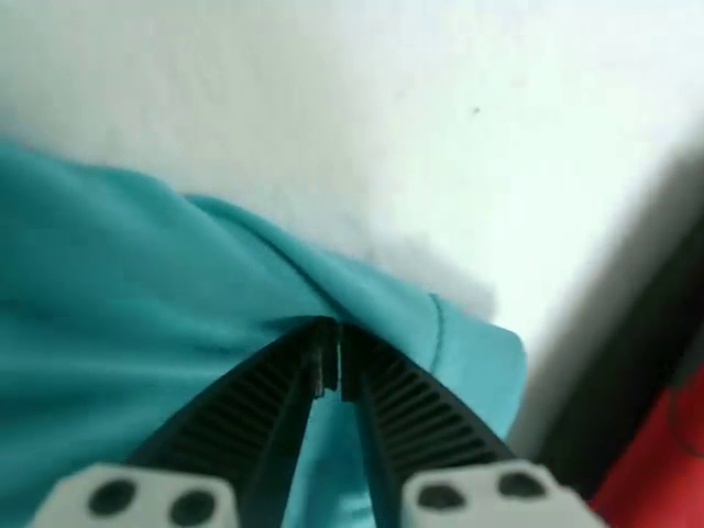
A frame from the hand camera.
Q: I'd like the distance from the camera to the spot at pixel 587,61.
(a) 211 millimetres
(b) 106 millimetres
(c) 53 millimetres
A: b
Q: Tell me if the spot at pixel 91,166 is nearer to the camera than 200 millimetres.
(a) No
(b) Yes
A: b
Q: Depth estimate for the spot at pixel 226,125, please.
(a) 59 millimetres
(b) 111 millimetres
A: b
Q: Depth of the spot at pixel 629,473 from the viewer?
(a) 49 millimetres
(b) 111 millimetres
(c) 74 millimetres
(d) 33 millimetres
A: b
Q: From where this photo was taken, how far away is the spot at pixel 351,166?
(a) 114 millimetres
(b) 921 millimetres
(c) 459 millimetres
(d) 229 millimetres
A: a
